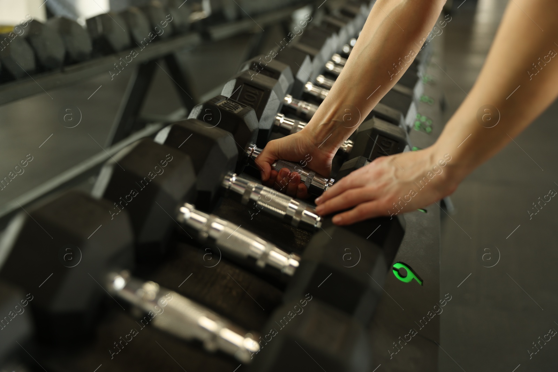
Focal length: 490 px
1. Note to self: check how much farther the spot at x=355, y=214 is from the camera than the knurled metal grip at x=183, y=316. (in centimeters)
Something like 7.3 cm.
2. Camera-to-spot at x=292, y=212 range in centimeters?
Estimated at 44.8 cm.
3. Is the spot at x=158, y=176 out past 66 cm from the camera?
nope
